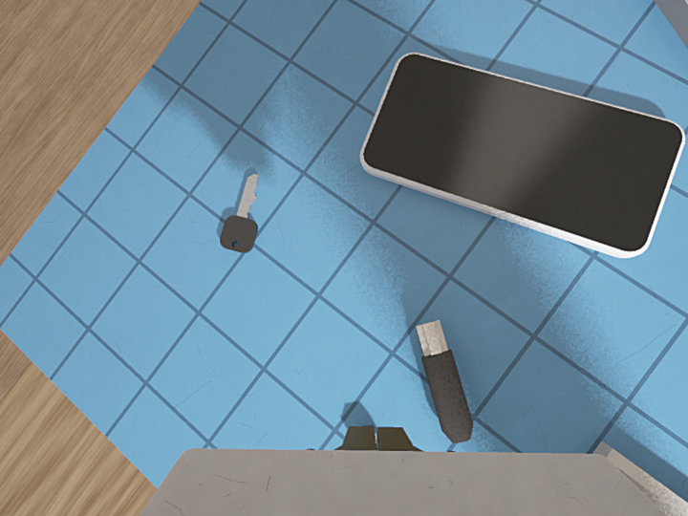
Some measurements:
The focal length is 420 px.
Let me check the distance from the key seen at <242, 222> to the phone seen at <525, 153>.
=> Estimated: 15.2 cm.
What's the length of the vector from the surface at <284, 112> to the plug seen at <444, 383>?
=> Roughly 17.1 cm in a straight line.
Can you estimate how far the surface at <240, 444> is from the surface at <238, 284>?
=> My estimate is 8.5 cm.
is the surface at <284, 112> closer than 10 cm to the camera
Answer yes or no.
=> No
